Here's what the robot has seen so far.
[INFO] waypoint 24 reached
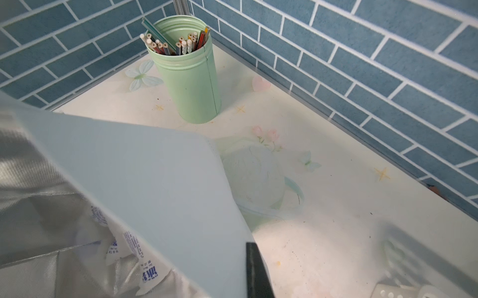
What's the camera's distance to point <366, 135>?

about 38.8 cm

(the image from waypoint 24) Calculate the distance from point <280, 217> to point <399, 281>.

about 20.9 cm

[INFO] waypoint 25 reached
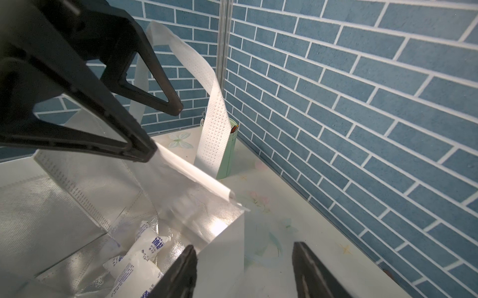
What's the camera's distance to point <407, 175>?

about 35.0 cm

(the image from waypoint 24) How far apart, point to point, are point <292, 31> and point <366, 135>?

about 27.5 cm

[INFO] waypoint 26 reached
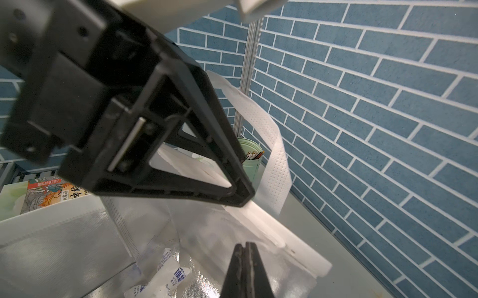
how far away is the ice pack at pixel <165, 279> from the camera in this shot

about 28.8 cm

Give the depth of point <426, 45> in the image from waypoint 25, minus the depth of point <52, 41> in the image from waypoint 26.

23.6 cm

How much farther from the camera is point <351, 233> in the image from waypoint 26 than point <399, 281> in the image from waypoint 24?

20.3 cm

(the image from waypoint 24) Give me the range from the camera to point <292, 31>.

about 36.2 cm

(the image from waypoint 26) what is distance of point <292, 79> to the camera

about 55.7 cm

